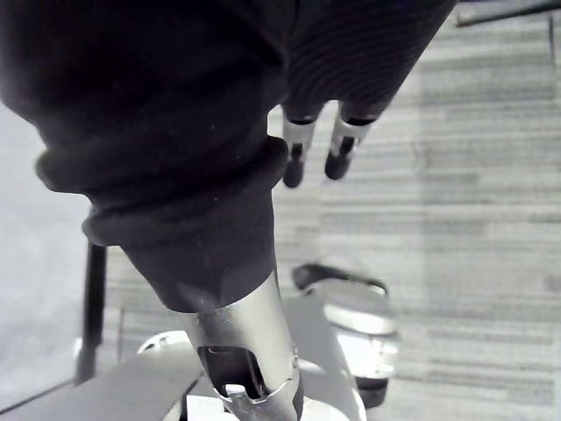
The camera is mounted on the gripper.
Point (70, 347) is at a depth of 61.4 cm.
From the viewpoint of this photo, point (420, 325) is 55.6 cm away.
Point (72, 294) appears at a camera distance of 62.0 cm.
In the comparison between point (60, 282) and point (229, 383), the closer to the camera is point (229, 383).
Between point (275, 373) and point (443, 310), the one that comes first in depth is point (275, 373).
